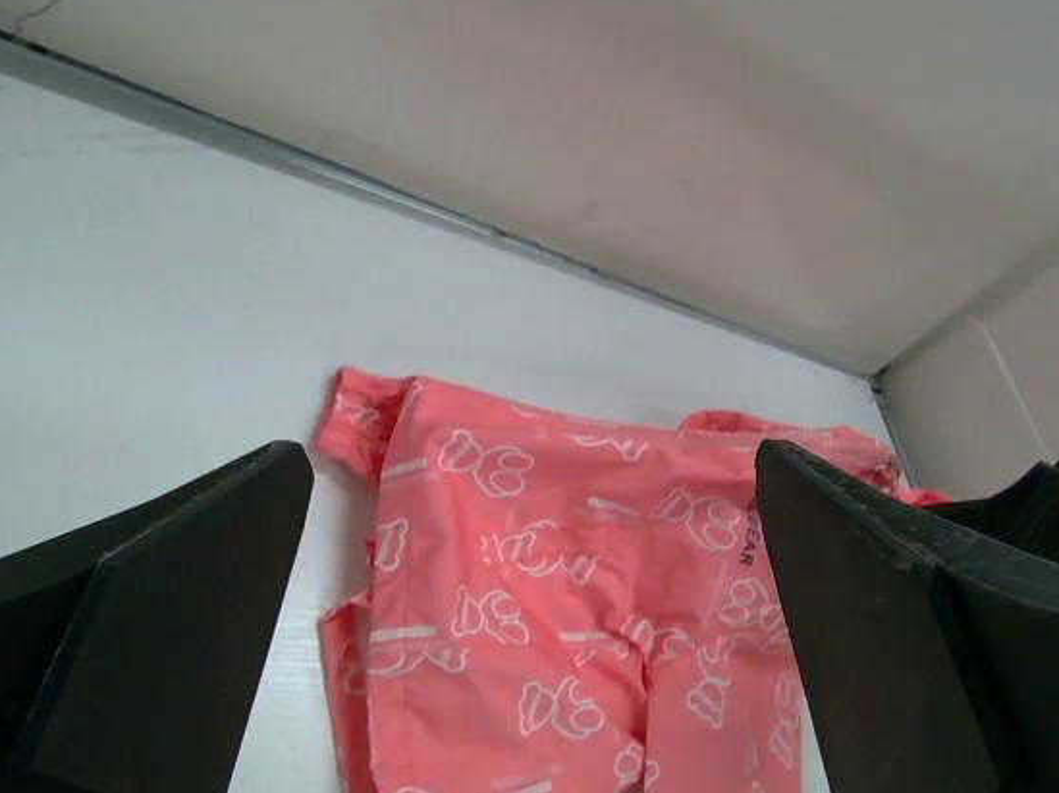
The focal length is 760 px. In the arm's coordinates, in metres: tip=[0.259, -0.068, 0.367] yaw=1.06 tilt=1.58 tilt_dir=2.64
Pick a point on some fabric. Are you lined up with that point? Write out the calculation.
Fabric: pixel (566, 631)
Where the gripper would land if it went straight down: (197, 788)
Error right in the image ≈ 0.216 m
Error up in the image ≈ 0.119 m
Image right, in the arm's axes = (cos(yaw), sin(yaw)) = (cos(1.06), sin(1.06)) = (0.489, 0.872)
Image up, in the arm's axes = (-sin(yaw), cos(yaw)) = (-0.872, 0.489)
Move = error right × image right + error up × image up = 0.216 × (0.489, 0.872) + 0.119 × (-0.872, 0.489) = (0.002, 0.247) m
Goal = tip + move = (0.259, -0.068) + (0.002, 0.247) = (0.261, 0.179) m
Distance to move = √(0.002² + 0.247²) = 0.247 m
Lined up (within 0.02 m)? 0.247 ≥ 0.02, so no
